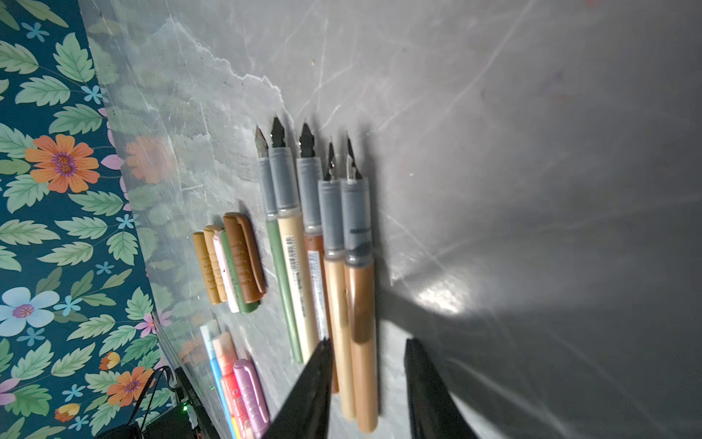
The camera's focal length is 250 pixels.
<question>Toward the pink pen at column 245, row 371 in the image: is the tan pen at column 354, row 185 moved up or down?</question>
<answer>down</answer>
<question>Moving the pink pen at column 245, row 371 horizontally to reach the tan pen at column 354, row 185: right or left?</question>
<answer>right</answer>
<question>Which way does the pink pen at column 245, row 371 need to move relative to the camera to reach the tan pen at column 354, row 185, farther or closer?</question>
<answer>closer</answer>
